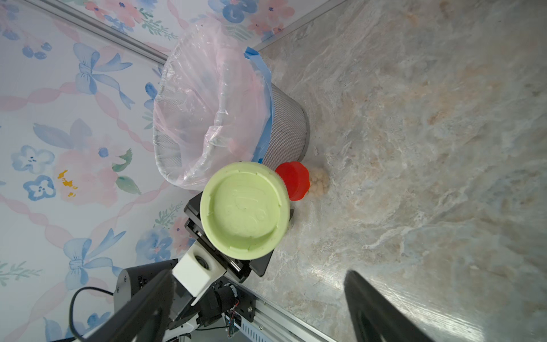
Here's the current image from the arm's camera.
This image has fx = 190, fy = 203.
<question>Could you estimate how far point <289, 238> is from the camera?</question>
<answer>roughly 50.1 centimeters</answer>
<question>Could you estimate how far point <46, 275> is from the camera?</question>
<answer>roughly 52.6 centimeters</answer>
<question>Could you estimate how far point <232, 138> is from the camera?</question>
<answer>roughly 28.1 centimeters</answer>
<question>Could you estimate how far point <150, 84> is from the camera?</question>
<answer>roughly 74.9 centimeters</answer>
<question>Could you estimate how far point <157, 305> is from the camera?</question>
<answer>roughly 8.0 centimeters</answer>
